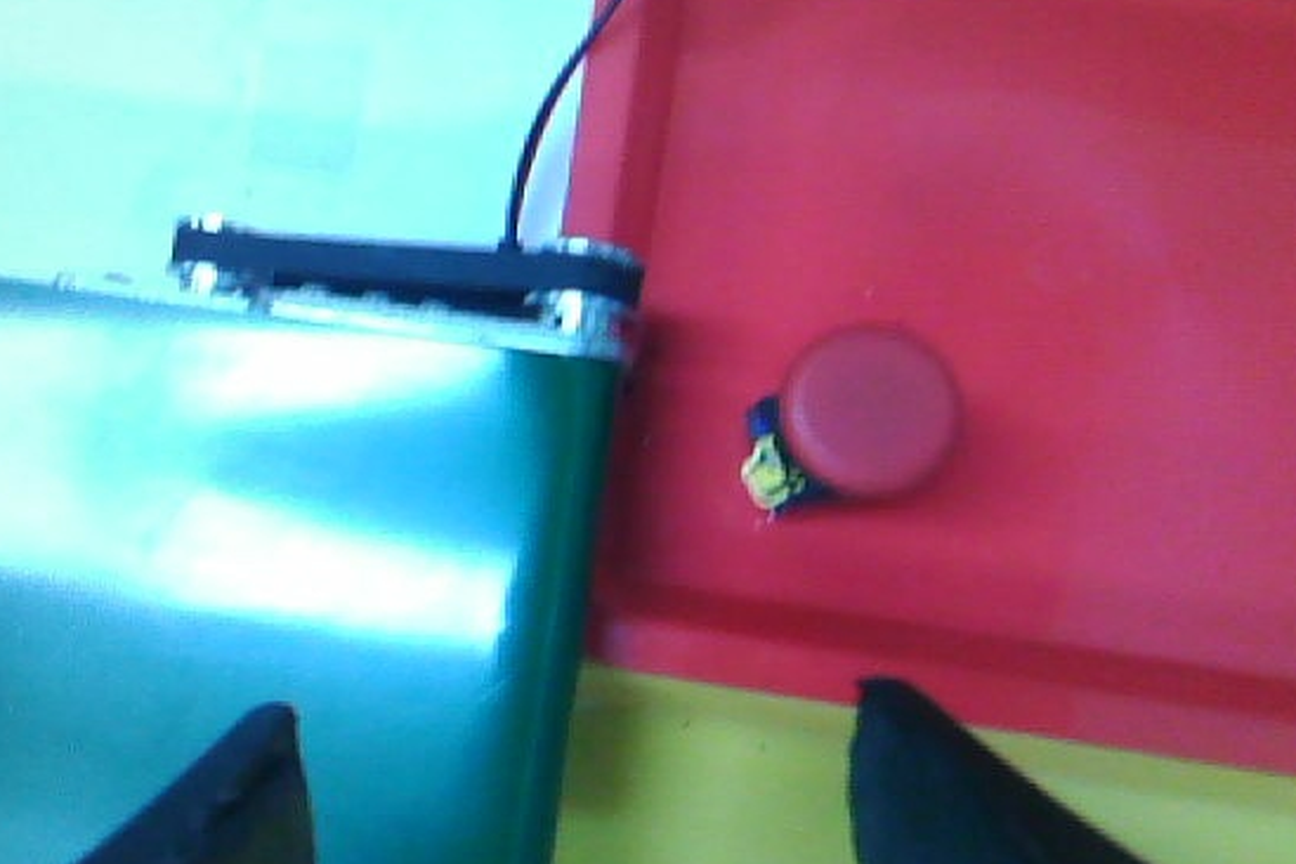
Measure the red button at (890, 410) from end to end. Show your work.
Real size ≈ 3.6 cm
Opposite edges: (782, 410), (959, 410)
Size in the image = 959 - 782 = 177 px
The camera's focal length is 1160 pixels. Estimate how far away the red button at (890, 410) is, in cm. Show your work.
Distance = focal length * real size / size in the image = 1160 * 3.6 / 177 = 23.6 cm
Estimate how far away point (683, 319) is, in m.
0.33
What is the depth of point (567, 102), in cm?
33.3
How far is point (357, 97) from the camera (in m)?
0.34
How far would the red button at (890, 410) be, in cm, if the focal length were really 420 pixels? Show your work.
Distance = focal length * real size / size in the image = 420 * 3.6 / 177 = 8.5 cm
